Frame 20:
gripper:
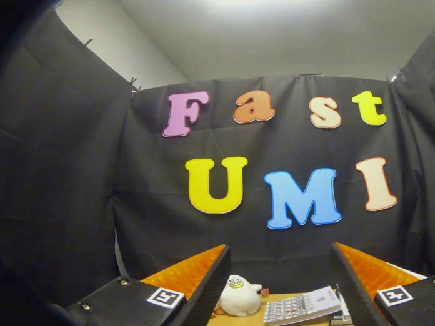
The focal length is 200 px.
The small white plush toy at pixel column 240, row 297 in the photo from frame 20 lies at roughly 20.6 in from the camera.
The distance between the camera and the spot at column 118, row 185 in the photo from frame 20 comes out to 44.5 in.
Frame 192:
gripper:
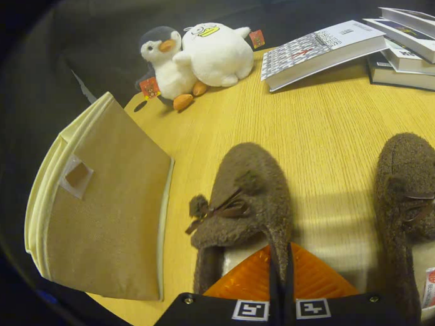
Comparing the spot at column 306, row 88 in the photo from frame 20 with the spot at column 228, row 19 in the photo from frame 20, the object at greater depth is the spot at column 228, row 19 in the photo from frame 20.
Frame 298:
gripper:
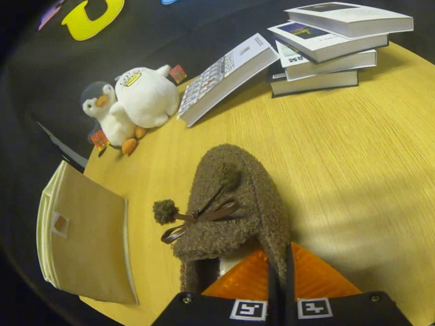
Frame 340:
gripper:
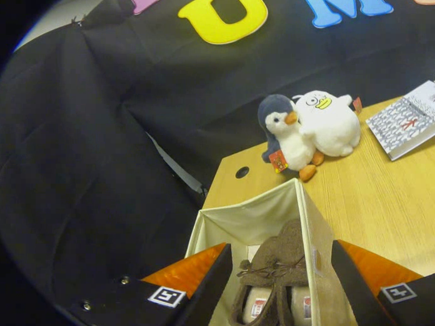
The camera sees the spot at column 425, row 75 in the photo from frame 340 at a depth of 16.1 in.
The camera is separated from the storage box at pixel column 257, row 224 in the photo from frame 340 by 13.6 in.
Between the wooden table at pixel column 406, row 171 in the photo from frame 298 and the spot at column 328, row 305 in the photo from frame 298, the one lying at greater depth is the wooden table at pixel column 406, row 171 in the photo from frame 298.
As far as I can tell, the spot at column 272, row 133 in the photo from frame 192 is 11.4 in from the camera.
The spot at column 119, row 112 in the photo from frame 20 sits 46.9 in from the camera.
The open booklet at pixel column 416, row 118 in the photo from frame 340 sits 11.1 in from the camera.
